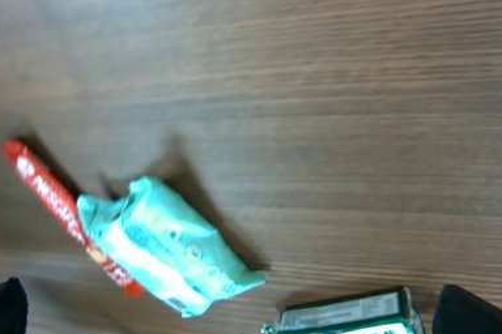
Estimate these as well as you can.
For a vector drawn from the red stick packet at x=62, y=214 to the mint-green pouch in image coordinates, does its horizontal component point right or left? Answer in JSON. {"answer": "right"}
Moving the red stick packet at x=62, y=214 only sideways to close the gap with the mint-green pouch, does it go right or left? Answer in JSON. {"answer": "right"}
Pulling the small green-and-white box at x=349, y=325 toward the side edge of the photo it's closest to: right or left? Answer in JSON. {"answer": "right"}
